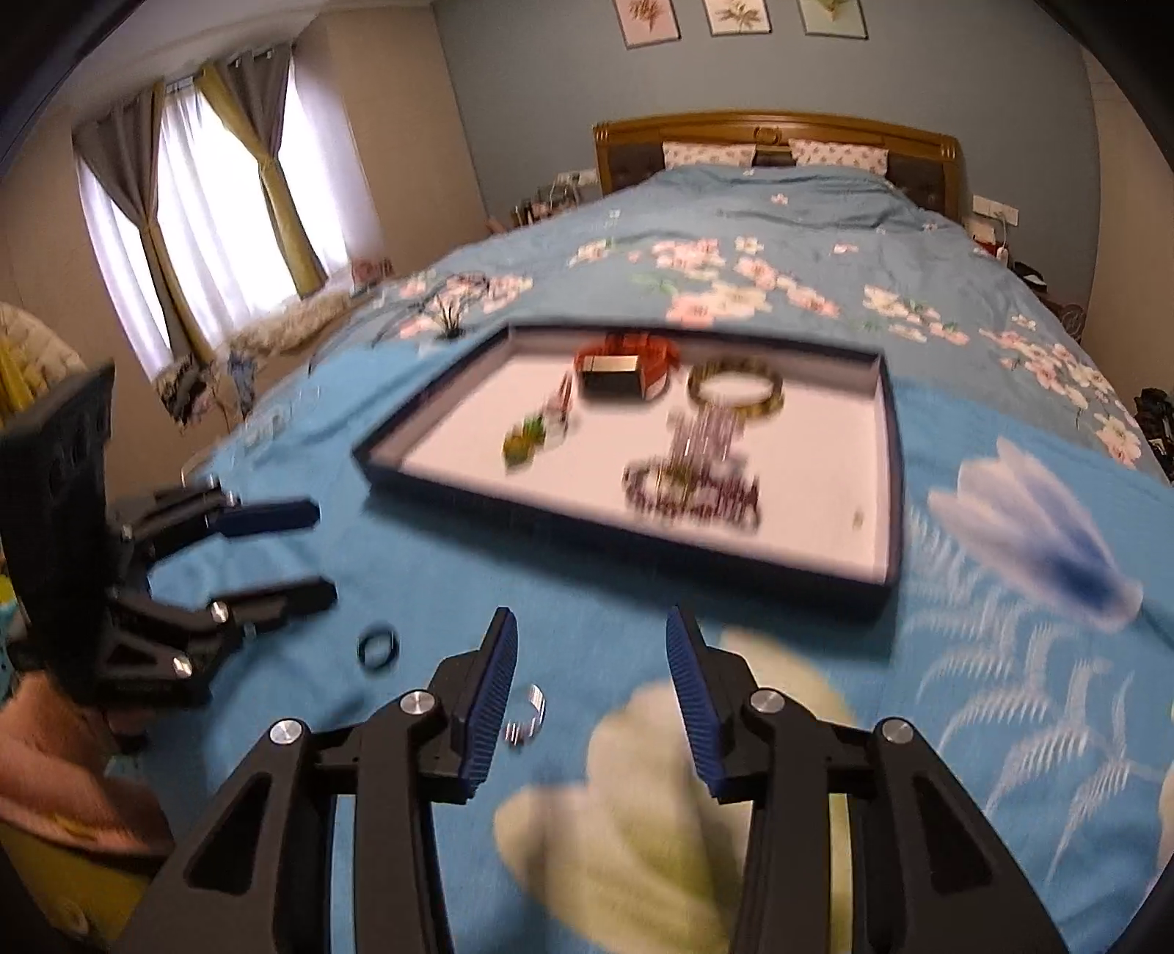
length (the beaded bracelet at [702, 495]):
2.8 inches.
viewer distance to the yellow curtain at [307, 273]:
74.7 inches.
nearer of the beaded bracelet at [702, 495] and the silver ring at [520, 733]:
The silver ring.
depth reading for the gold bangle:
11.3 inches.
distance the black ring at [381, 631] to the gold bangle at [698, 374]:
9.7 inches.
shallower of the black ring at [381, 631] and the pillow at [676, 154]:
The black ring.
